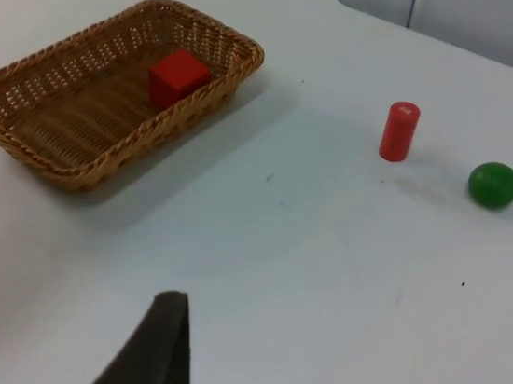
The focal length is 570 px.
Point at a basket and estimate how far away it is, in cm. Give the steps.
Position in the image: (103, 90)
Edge pixels: (3, 148), (245, 35)
Size in pixels = √((245 - 3)² + (148 - 35)²) = 267 px
Physical size ≈ 29.9 cm
Depth = focal length × physical size / size in pixels = 570 × 29.9 / 267 = 63.8 cm
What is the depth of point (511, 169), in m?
0.541
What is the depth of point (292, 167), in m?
0.597
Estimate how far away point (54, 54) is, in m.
0.643
